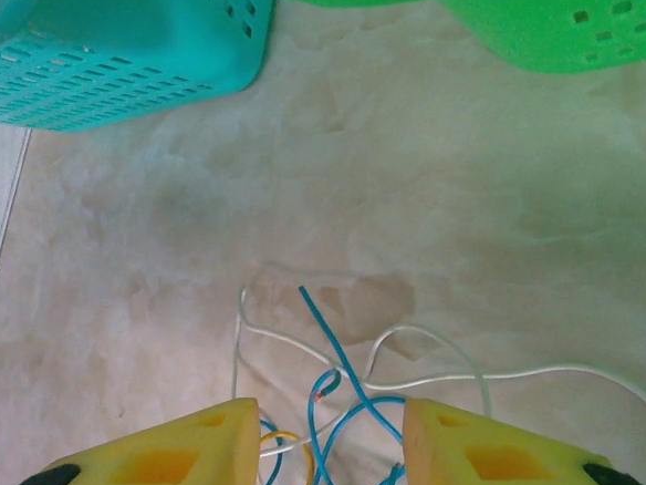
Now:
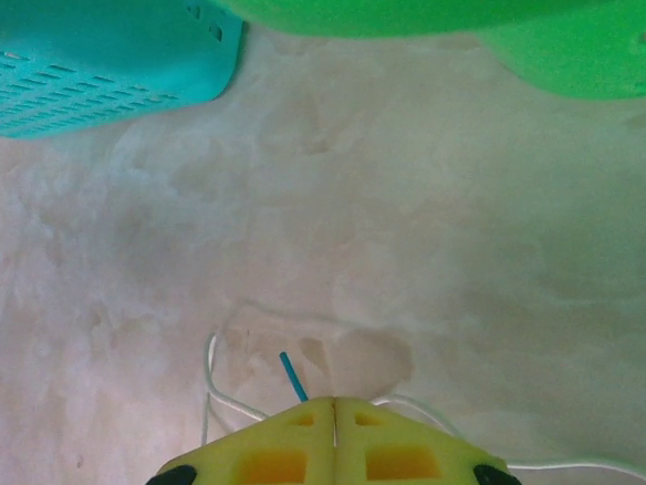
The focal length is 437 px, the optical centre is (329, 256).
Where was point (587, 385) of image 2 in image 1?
[558, 306]
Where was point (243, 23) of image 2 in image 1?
[269, 23]
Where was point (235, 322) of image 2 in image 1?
[261, 279]
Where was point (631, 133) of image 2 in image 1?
[592, 101]
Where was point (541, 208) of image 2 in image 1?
[521, 166]
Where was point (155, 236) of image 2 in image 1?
[189, 211]
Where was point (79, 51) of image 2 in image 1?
[137, 44]
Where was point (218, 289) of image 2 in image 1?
[247, 252]
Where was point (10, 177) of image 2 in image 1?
[53, 168]
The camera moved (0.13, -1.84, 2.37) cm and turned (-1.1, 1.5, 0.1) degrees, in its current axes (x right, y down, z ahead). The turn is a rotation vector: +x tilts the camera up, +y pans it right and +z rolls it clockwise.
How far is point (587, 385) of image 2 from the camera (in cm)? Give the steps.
In image 1: (558, 306)
Lens distortion: small
With the camera's turn undone = (558, 306) rotated by (1.1, -1.5, -0.1) degrees = (543, 297)
Shift in y = 297 - 385 = -88 px
Pixels from centre = 297 - 256 = 41 px
Depth = (focal length * move down - pixels from centre * move ahead) / shift = (437 * (-1.84) - 41 * 2.37) / (-88) = (-804.08 - 97.17) / (-88) = -901.25 / (-88) = 10.2 cm
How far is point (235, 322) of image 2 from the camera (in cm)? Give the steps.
In image 1: (261, 279)
Lens distortion: small
With the camera's turn undone = (261, 279) rotated by (1.1, -1.5, -0.1) degrees = (249, 271)
Shift in y = 271 - 322 = -51 px
Pixels from centre = 271 - 256 = 15 px
Depth = (focal length * move down - pixels from centre * move ahead) / shift = (437 * (-1.84) - 15 * 2.37) / (-51) = (-804.08 - 35.55) / (-51) = -839.63 / (-51) = 16.5 cm
